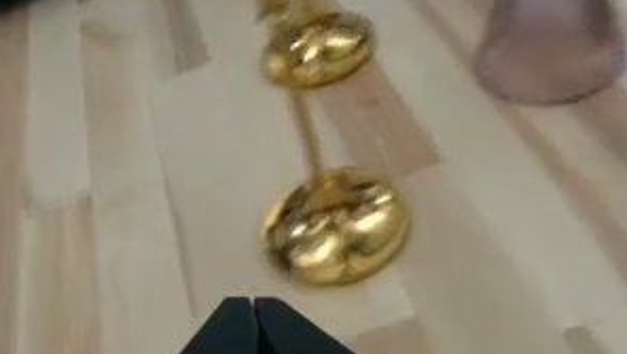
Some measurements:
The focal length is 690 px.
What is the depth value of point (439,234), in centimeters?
31.6 centimeters
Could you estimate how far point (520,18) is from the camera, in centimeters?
35.5 centimeters
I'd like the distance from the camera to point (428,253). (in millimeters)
309 millimeters
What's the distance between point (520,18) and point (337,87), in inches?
4.0 inches
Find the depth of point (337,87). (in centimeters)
40.6 centimeters
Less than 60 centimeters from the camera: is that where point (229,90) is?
yes
